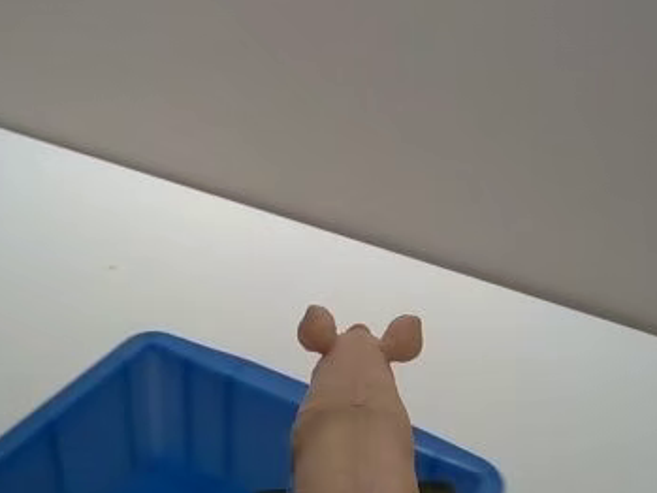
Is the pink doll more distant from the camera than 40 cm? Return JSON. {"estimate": false}
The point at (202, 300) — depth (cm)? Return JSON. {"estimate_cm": 49.8}
